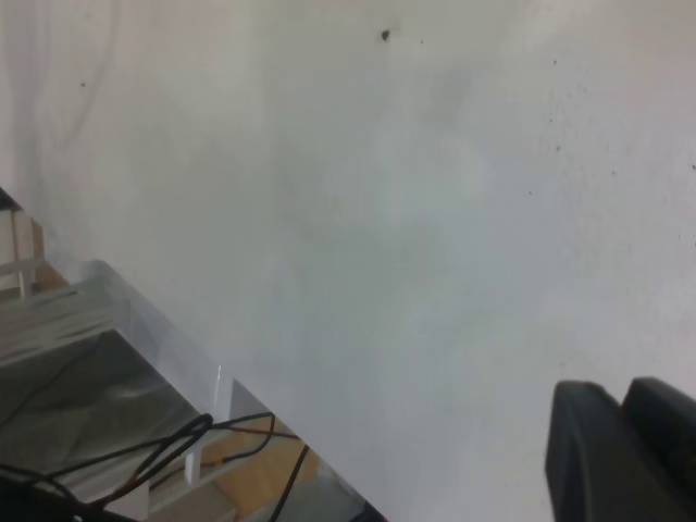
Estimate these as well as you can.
- distance from camera to the spot at 532,310? Tell me briefly.
- Looks like 0.255 meters.
- Has the spot at 112,72 got more than 0.19 meters of space between it and the camera?
- Yes.
- Tell me the distance from the camera to the spot at 63,51. Tell me briefly.
- It's 0.477 meters away.
- how far is the spot at 656,389 from the spot at 427,219 in real life
Tell me briefly.
- Straight line: 0.169 meters.
- Give me the depth of the spot at 150,84. Tell me briefly.
- I'd say 0.407 meters.
